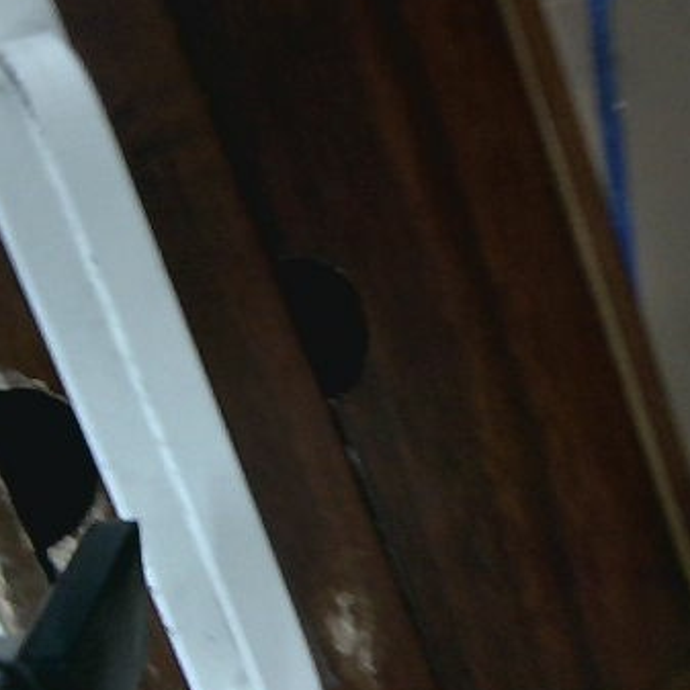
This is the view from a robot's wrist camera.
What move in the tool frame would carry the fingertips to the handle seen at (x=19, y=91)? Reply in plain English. It's 79 millimeters to the left, 70 millimeters up and 42 millimeters forward.
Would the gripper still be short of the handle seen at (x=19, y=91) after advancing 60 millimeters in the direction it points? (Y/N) N
